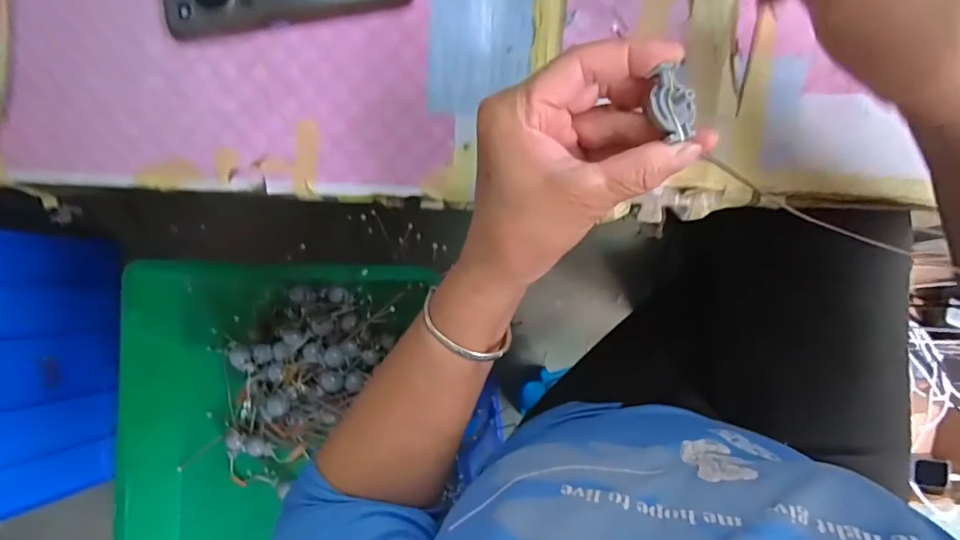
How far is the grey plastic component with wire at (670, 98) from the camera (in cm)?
23.3
